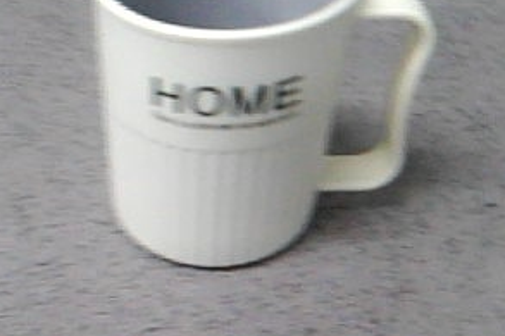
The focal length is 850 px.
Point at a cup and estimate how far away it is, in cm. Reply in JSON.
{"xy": [228, 87], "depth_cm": 24.3}
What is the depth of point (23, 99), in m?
0.38
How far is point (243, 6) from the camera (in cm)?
30.8
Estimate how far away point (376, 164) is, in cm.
31.6
